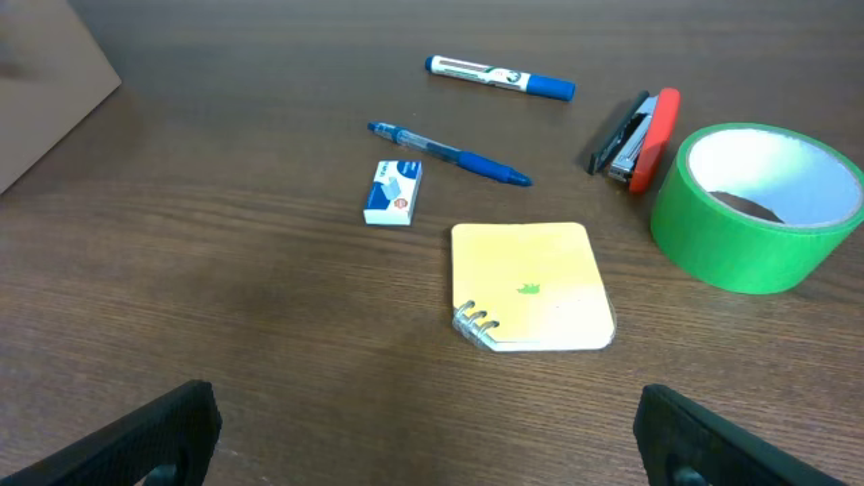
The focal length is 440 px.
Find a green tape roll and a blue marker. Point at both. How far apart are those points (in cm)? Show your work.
Green tape roll: pixel (760, 204), depth ~ 28.1 cm
Blue marker: pixel (505, 78), depth ~ 38.4 cm
Difference across the image ~ 18.9 cm
Depth difference = 38.4 - 28.1 = 10.3 cm
Distance = sqrt(difference across the image**2 + depth difference**2) = sqrt(18.9**2 + 10.3**2) = 21.5 cm
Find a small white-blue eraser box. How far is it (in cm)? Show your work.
Location: (392, 200)
Opposite edges: (372, 187), (415, 197)
Span in pixels = sqrt((415 - 372)**2 + (197 - 187)**2) = 44 px
True span ~ 3.1 cm
Depth = focal length * true span / span in pixels = 440 * 3.1 / 44 = 31.0 cm
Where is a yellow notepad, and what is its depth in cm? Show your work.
Location: (527, 274)
Opposite edges: (454, 288), (603, 286)
Span in pixels = sqrt((603 - 454)**2 + (288 - 286)**2) = 149 px
True span ~ 8.1 cm
Depth = focal length * true span / span in pixels = 440 * 8.1 / 149 = 23.9 cm
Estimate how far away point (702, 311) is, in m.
0.237
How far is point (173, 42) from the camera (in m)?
0.520
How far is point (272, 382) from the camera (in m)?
0.229
